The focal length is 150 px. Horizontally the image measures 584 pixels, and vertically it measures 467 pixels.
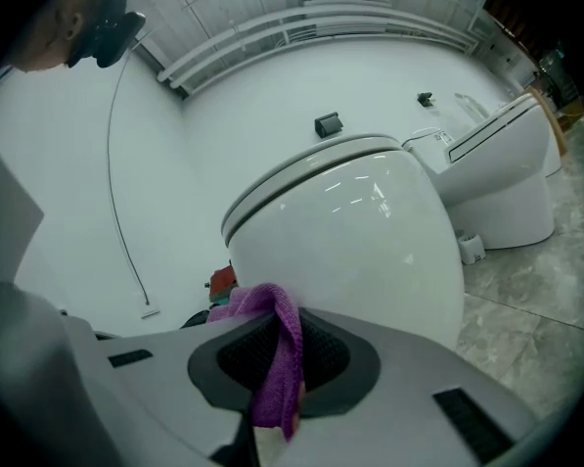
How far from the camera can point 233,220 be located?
14.2 centimetres

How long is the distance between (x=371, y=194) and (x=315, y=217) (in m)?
0.051

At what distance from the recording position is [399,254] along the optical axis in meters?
0.110

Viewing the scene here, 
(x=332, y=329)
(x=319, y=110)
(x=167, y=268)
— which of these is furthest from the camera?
(x=319, y=110)

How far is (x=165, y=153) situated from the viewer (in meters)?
0.842

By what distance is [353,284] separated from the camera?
0.109m

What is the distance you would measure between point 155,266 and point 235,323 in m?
0.758

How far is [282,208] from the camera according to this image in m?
0.119

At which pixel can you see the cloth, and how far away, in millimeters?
[279, 359], 87 millimeters

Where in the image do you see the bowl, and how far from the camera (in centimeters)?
(363, 246), 10.9 centimeters

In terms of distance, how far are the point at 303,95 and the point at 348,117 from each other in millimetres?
463

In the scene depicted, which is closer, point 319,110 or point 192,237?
point 192,237

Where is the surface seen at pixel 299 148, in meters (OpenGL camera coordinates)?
(0.060, 0.620, -0.988)

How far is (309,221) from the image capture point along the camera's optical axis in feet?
0.375

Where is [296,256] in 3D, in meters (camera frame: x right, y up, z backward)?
(0.004, -0.019, -0.117)

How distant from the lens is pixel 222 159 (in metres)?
1.085

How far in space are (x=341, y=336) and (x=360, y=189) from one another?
104mm

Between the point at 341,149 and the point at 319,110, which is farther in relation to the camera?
the point at 319,110

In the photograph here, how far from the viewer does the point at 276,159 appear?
1.010m
